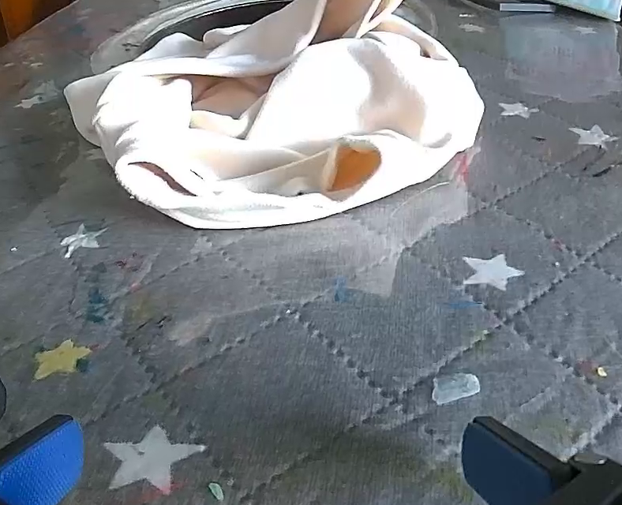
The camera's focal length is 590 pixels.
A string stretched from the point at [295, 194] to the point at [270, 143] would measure 4.5 centimeters.
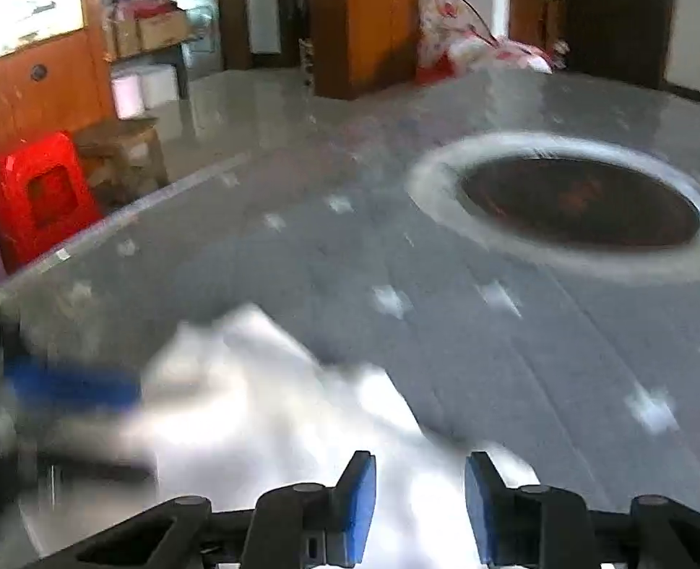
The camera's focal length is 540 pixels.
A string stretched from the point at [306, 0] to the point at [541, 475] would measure 375.1 centimeters.
